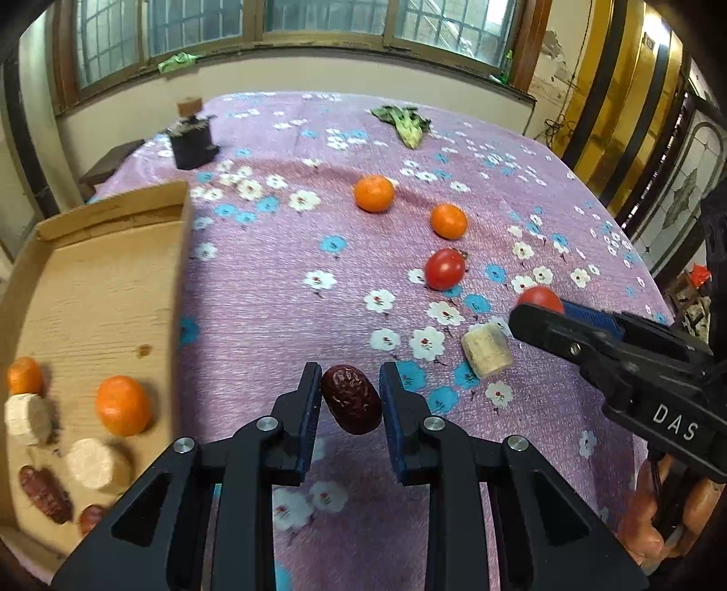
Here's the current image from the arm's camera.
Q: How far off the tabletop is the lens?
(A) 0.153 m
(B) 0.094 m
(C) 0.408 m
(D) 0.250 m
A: (A)
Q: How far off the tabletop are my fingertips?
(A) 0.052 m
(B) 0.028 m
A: (B)
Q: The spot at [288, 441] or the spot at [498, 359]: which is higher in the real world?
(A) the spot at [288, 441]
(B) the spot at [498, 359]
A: (A)
